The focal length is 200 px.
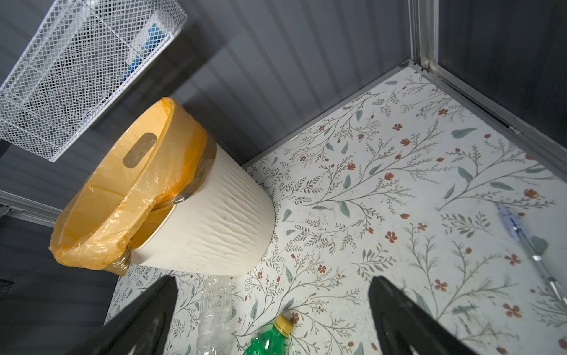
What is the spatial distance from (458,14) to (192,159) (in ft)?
1.682

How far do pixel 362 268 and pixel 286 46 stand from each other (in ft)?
1.435

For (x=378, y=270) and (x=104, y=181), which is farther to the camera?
(x=104, y=181)

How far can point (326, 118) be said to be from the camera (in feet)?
1.739

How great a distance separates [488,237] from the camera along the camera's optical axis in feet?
0.857

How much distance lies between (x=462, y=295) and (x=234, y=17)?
0.549 m

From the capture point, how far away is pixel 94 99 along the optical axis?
33.5 centimetres

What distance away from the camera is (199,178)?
11.03 inches

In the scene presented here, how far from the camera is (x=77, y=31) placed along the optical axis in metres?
0.343

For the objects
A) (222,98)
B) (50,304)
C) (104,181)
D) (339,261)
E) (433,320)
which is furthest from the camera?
(50,304)

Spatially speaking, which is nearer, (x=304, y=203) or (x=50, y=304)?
(x=304, y=203)

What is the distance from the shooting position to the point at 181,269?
0.347 metres

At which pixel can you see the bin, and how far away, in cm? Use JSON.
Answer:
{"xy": [215, 227], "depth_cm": 32.2}

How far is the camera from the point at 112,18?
0.273 meters

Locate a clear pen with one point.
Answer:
(521, 234)

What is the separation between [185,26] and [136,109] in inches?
8.99

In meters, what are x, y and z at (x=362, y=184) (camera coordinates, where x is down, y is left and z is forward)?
(0.020, -0.175, 0.390)

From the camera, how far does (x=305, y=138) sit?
1.761 ft

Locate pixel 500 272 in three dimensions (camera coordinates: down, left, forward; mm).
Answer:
(113, -277, 241)
